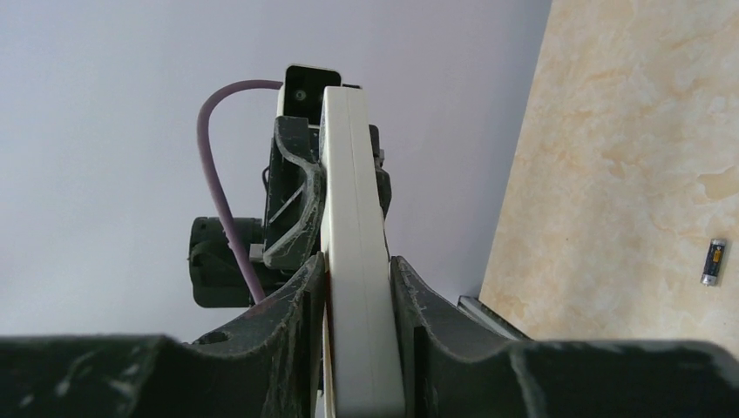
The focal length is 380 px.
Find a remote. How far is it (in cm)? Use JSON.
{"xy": [350, 200], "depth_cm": 13.7}
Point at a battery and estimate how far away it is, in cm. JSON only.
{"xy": [714, 262], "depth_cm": 33.6}
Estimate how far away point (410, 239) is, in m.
0.69
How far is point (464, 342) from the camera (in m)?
0.07
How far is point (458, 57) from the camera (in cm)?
65.4
